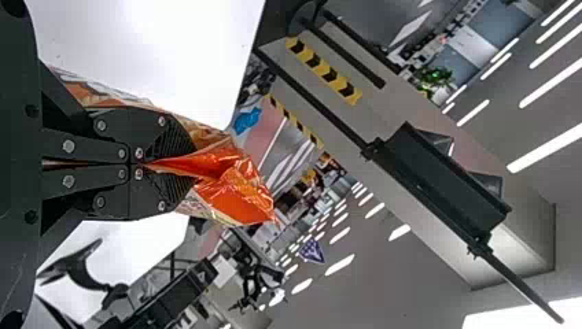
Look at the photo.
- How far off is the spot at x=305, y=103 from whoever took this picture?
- 2.78 m
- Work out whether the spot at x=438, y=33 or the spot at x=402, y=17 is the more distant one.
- The spot at x=438, y=33
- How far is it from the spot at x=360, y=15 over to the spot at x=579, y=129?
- 2.71 m
